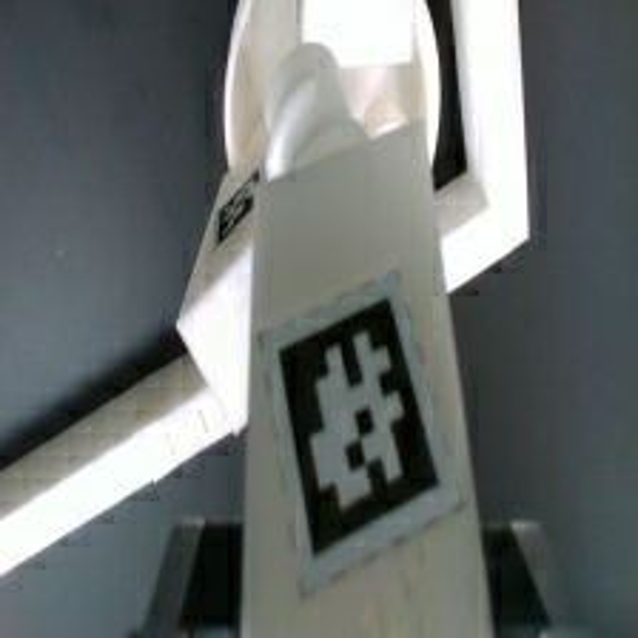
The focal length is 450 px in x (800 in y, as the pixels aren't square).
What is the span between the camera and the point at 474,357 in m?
0.30

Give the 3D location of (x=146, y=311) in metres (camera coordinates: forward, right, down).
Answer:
(0.258, -0.101, -0.001)

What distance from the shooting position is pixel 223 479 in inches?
11.84

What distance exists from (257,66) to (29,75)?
109 millimetres

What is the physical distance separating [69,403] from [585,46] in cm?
31.5

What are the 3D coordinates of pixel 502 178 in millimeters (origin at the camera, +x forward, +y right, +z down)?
(227, 90, -38)

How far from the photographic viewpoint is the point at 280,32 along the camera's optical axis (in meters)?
0.21

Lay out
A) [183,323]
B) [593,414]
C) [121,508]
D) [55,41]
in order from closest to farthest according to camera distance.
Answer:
[183,323], [55,41], [121,508], [593,414]

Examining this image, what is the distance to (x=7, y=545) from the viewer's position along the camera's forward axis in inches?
9.91

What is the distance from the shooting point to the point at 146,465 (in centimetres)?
24.8

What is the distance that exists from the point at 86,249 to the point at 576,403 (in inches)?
12.70

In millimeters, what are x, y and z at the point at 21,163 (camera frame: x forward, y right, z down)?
(225, -151, -42)

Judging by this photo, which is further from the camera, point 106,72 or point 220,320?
point 106,72

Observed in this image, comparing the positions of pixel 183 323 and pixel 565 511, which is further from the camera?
pixel 565 511

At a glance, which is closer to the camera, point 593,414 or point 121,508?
point 121,508

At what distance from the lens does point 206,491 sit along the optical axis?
0.30 meters

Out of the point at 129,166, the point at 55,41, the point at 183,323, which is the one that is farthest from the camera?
the point at 129,166

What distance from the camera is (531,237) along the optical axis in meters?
0.28

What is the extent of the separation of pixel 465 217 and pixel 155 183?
0.16 metres

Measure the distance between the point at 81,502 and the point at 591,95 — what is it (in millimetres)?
313

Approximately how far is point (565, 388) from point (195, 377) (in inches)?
9.85

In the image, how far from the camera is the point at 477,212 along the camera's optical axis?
232mm

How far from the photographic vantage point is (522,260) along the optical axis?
282 mm
